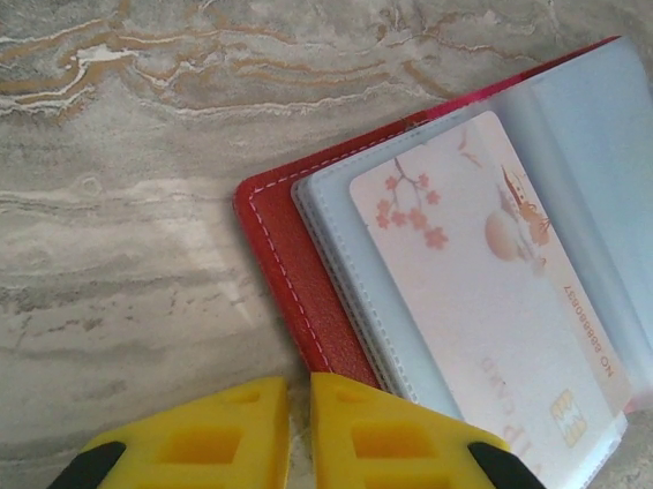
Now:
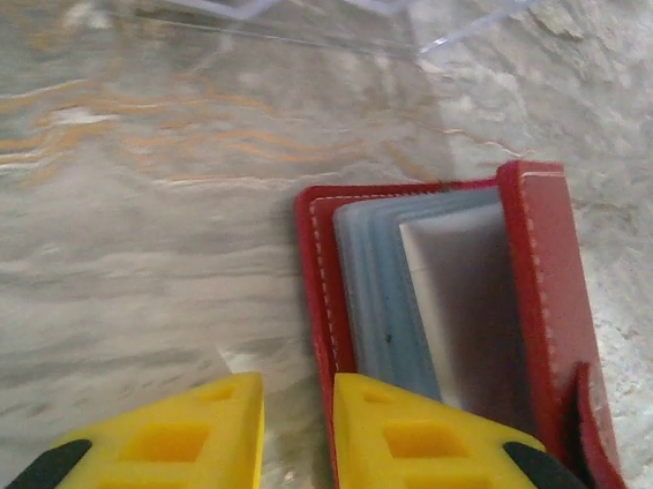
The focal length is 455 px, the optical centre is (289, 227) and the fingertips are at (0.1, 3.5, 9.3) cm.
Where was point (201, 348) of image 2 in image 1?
[237, 268]
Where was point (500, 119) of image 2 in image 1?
[529, 32]
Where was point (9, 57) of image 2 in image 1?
[30, 2]
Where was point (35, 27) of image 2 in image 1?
out of view
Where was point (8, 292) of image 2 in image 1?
[54, 218]
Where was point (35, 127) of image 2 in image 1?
[60, 66]
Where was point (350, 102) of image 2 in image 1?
[366, 24]
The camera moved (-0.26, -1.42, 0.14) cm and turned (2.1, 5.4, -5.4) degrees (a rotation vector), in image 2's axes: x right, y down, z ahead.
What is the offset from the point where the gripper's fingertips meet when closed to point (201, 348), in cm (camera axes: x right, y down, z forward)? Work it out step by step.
Match in image 1: (237, 268)
Lens distortion: small
Corrected for the turn = (237, 268) rotated by (-2.1, -5.4, 5.4) degrees = (188, 278)
Disparity in y = 278 − 348 = -70 px
Pixels from centre = 278 − 227 = 51 px
Depth = (focal length × move down − pixels from centre × move ahead) ÷ disparity = (455 × (-1.42) − 51 × 0.14) ÷ (-70) = (-646.1 − 7.14) ÷ (-70) = -653.24 ÷ (-70) = 9.3 cm
Right of the camera = (x − centre x) × depth ÷ focal length = (201 − 289) × 9.3 ÷ 455 = -1.8 cm
Down from the camera = (y − centre y) × depth ÷ focal length = (348 − 227) × 9.3 ÷ 455 = 2.5 cm
From the fingertips = (right, down, depth) − fingertips = (-1.8, 2.5, 9.3) − (0.1, 3.5, 9.3) = (-1.9, -1.0, 0.0) cm
Would closing now pinch that exact spot? yes
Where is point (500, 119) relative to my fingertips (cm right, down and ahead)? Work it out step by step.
Match in image 1: (529, 32)
Lens distortion: small
Corrected for the turn = (529, 32) rotated by (-2.1, -5.4, 5.4) degrees = (489, 80)
Disparity in y = 80 − 119 = -39 px
Pixels from centre = 80 − 227 = -147 px
Depth = (focal length × move down − pixels from centre × move ahead) ÷ disparity = (455 × (-1.42) − (-147) × 0.14) ÷ (-39) = (-646.1 − (-20.58)) ÷ (-39) = -625.52 ÷ (-39) = 16.0 cm
Right of the camera = (x − centre x) × depth ÷ focal length = (500 − 289) × 16.0 ÷ 455 = 7.4 cm
Down from the camera = (y − centre y) × depth ÷ focal length = (119 − 227) × 16.0 ÷ 455 = -3.8 cm
From the fingertips = (right, down, depth) − fingertips = (7.4, -3.8, 16.0) − (0.1, 3.5, 9.3) = (7.3, -7.3, 6.7) cm
Would closing now pinch that exact spot? no
